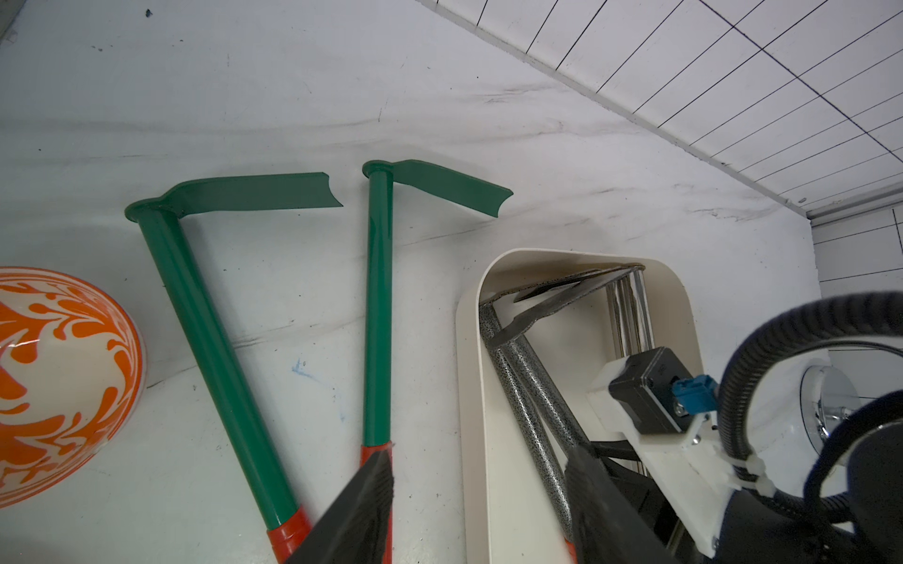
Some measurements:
(1) Which way must you shift to be aligned with the orange-patterned bowl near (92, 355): left or right?
Solution: left
(2) Would the hand remain short of the orange-patterned bowl following a 50 millimeters forward move along its axis?
Solution: yes
